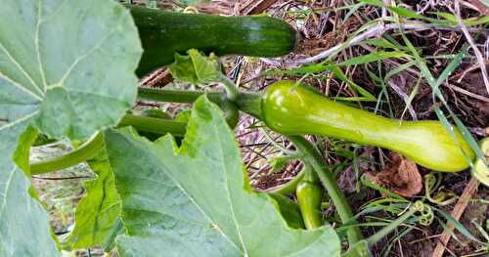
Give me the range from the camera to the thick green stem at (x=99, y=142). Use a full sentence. The distance between the lens and the thick green stem at (x=99, y=142) is 98.8 cm.
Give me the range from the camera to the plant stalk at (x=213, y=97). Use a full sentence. The distance between the lens and the plant stalk at (x=213, y=97) is 103.3 cm.
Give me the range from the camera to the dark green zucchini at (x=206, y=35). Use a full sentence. The distance between the lens and the dark green zucchini at (x=206, y=35) is 101.3 cm.
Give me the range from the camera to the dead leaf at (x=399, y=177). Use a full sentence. The distance between the lens and the dead leaf at (x=399, y=177) is 102.1 cm.
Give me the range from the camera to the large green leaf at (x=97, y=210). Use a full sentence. The distance between the lens and the large green leaf at (x=97, y=210) is 111.0 cm.
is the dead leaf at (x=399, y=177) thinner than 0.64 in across Nope.
